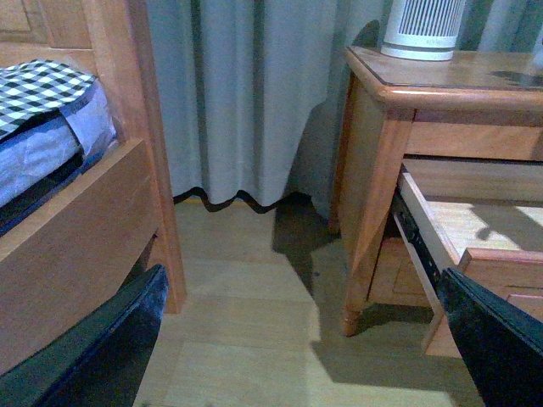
So how far away from us is the surface at (212, 77) in this picture?
[1] 396 mm [2] 820 mm [3] 570 mm
[2]
How much depth separates the nightstand at pixel (382, 153) from the surface at (273, 129)?
[1] 2405 mm [2] 752 mm [3] 421 mm [4] 1345 mm
[3]
The surface at (475, 287) or the surface at (209, 171): which one is nearer the camera?
[1] the surface at (475, 287) [2] the surface at (209, 171)
[1]
Estimate the distance from the camera to the surface at (206, 391).
[1] 325 mm [2] 571 mm [3] 1003 mm [4] 1763 mm
[2]
